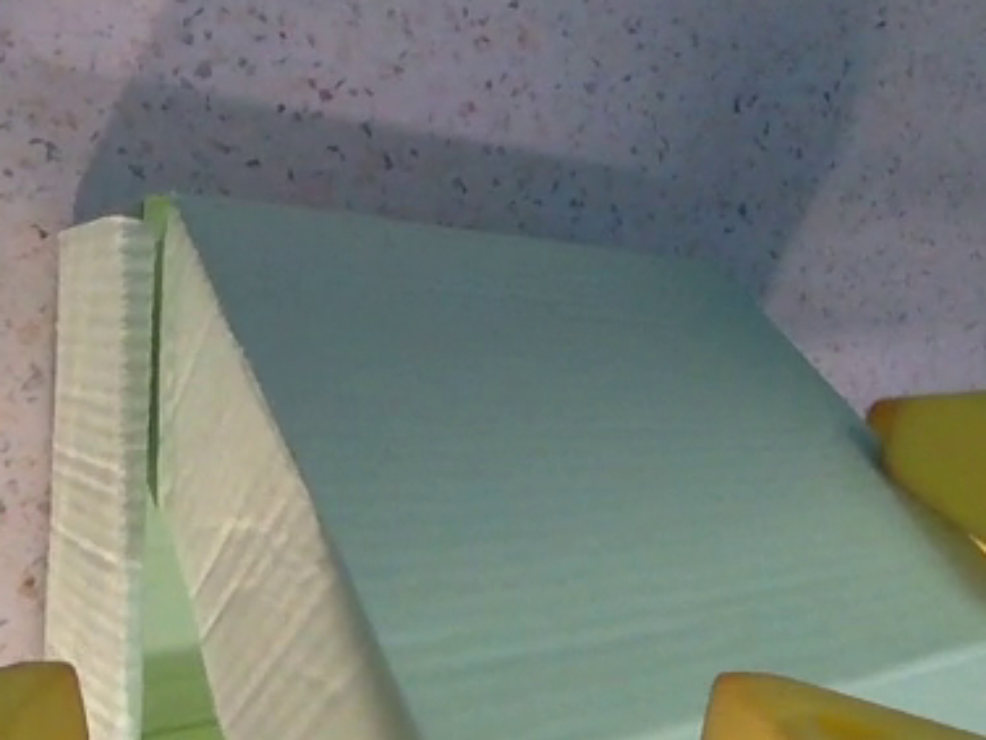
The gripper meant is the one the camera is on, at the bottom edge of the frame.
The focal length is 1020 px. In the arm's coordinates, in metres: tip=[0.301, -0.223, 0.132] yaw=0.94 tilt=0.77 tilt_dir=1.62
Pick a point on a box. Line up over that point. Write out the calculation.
Box: pixel (587, 430)
Where the gripper would land: (11, 526)
Gap right in the picture ≈ 0.067 m
Gap up in the picture ≈ 0.020 m
Picture right, in the arm's axes = (cos(yaw), sin(yaw)) = (cos(0.94), sin(0.94)) = (0.590, 0.808)
Picture up, in the arm's axes = (-sin(yaw), cos(yaw)) = (-0.808, 0.590)
Move = gap right × picture right + gap up × picture up = 0.067 × (0.590, 0.808) + 0.020 × (-0.808, 0.590) = (0.023, 0.066) m
New position = tip + move = (0.301, -0.223) + (0.023, 0.066) = (0.324, -0.157) m
Length of the move = √(0.023² + 0.066²) = 0.070 m
Lined up to begin with (within 0.02 m)? 0.070 ≥ 0.02, so no
